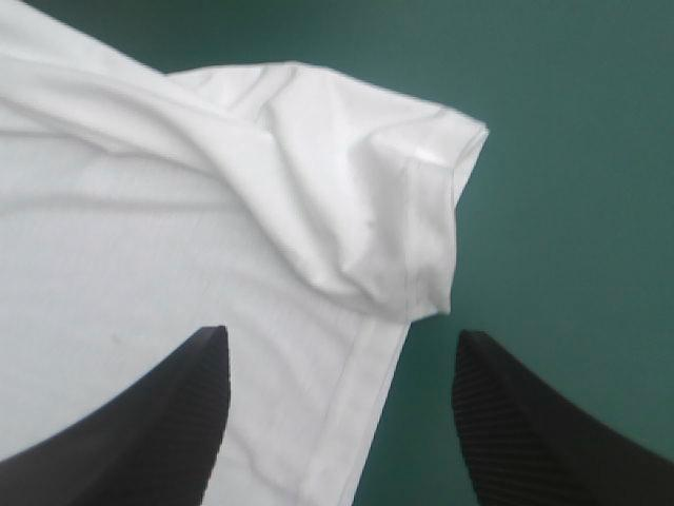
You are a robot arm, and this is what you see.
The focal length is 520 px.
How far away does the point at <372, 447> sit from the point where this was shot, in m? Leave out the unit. 0.267
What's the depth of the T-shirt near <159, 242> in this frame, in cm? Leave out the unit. 29.2
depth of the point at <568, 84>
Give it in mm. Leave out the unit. 275
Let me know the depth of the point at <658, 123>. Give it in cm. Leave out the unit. 26.7
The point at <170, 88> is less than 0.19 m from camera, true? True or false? False
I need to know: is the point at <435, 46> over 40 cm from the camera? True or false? False
